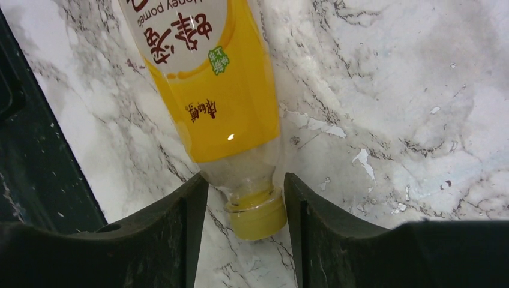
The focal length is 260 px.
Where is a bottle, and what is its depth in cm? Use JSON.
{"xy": [200, 43], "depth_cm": 9.9}
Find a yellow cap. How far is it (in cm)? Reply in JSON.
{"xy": [259, 213], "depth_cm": 12.3}
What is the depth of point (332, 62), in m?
0.144
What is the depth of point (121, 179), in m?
0.180
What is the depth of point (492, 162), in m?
0.132
